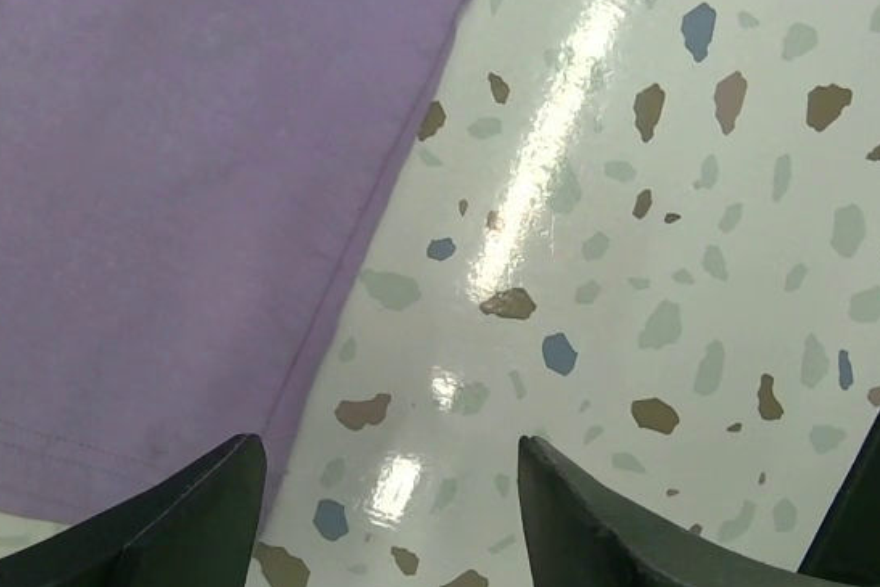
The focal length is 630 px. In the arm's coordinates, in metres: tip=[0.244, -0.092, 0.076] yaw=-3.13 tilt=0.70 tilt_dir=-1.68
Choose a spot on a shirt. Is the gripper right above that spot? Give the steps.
Shirt: pixel (142, 195)
Where the gripper would land: (375, 384)
Offset right in the image ≈ -0.073 m
Offset up in the image ≈ 0.062 m
Image right, in the arm's axes = (cos(yaw), sin(yaw)) = (cos(-3.13), sin(-3.13)) = (-1.000, -0.012)
Image up, in the arm's axes = (-sin(yaw), cos(yaw)) = (0.012, -1.000)
Move = offset right × image right + offset up × image up = -0.073 × (-1.000, -0.012) + 0.062 × (0.012, -1.000) = (0.074, -0.061) m
Goal = tip + move = (0.244, -0.092) + (0.074, -0.061) = (0.318, -0.153) m
Distance to move = √(0.074² + (-0.061)²) = 0.096 m
Lined up (within 0.02 m)? 0.096 ≥ 0.02, so no
